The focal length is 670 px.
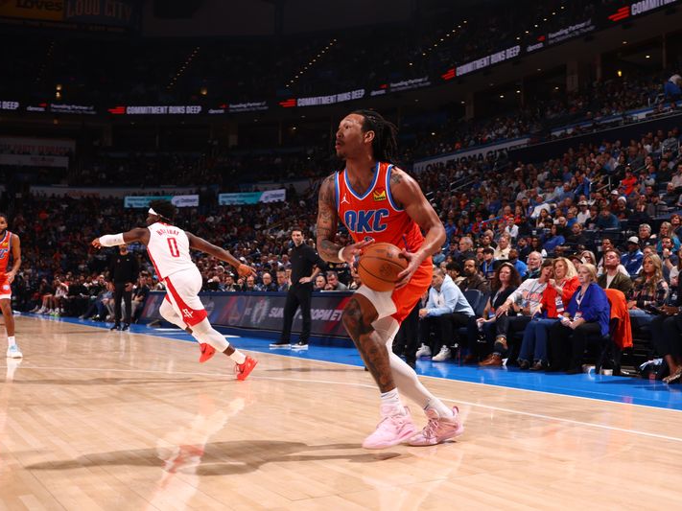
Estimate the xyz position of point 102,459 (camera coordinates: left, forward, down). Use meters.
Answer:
(1.20, 3.33, 1.03)

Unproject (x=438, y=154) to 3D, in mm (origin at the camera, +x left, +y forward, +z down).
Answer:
(-4173, 28495, -4299)

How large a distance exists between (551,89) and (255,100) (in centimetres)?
1547

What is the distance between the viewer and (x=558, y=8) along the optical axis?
26.0 meters

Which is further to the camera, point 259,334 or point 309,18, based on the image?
point 309,18

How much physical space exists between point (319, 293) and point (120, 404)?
7053 millimetres

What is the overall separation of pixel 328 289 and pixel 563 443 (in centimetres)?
857

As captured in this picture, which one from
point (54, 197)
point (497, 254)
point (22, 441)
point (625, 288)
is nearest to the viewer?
point (22, 441)

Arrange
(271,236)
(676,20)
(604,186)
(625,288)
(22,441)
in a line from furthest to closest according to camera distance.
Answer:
1. (271,236)
2. (676,20)
3. (604,186)
4. (625,288)
5. (22,441)

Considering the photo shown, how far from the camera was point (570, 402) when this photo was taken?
5.59 metres

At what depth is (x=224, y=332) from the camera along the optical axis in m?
15.0

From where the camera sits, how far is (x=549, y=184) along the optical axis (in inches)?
676

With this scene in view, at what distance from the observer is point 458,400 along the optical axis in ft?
18.3

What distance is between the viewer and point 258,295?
46.4 ft

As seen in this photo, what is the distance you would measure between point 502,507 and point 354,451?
1.18 meters

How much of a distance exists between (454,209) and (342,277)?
19.8ft

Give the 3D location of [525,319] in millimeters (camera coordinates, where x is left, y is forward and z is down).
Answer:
(-2341, 8509, 817)

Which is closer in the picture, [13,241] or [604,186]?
[13,241]

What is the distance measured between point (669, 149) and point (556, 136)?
582 centimetres

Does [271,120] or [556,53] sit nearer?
[556,53]

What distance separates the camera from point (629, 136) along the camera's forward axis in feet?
60.0

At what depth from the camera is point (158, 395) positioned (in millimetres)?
5666

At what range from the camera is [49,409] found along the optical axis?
4821 millimetres
